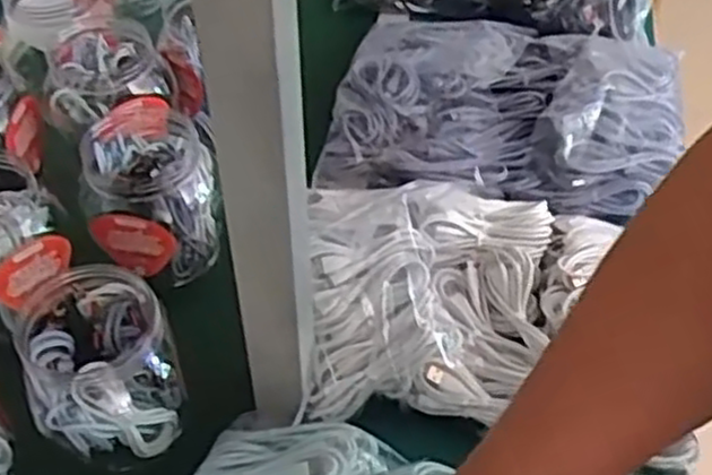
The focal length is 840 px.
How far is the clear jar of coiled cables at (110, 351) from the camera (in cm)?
60.3
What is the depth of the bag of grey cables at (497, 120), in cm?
86.1
